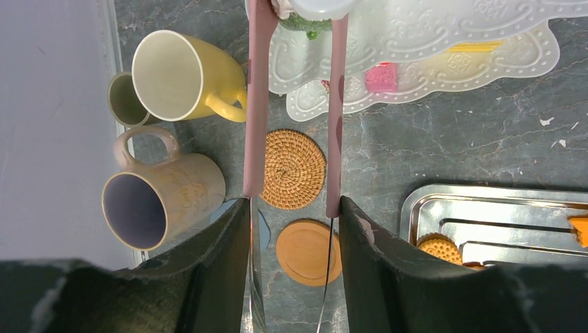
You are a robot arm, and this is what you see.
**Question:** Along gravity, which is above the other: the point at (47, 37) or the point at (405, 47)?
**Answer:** the point at (405, 47)

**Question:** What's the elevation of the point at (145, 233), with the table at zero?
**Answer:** 98 mm

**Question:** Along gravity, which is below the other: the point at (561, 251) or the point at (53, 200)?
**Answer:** the point at (561, 251)

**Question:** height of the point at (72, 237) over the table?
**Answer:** 58 mm

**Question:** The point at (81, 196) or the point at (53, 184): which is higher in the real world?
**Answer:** the point at (53, 184)

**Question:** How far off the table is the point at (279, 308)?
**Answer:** 0 mm

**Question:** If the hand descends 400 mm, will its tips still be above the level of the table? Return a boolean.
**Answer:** false

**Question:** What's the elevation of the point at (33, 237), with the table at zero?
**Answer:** 104 mm

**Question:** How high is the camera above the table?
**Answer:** 338 mm

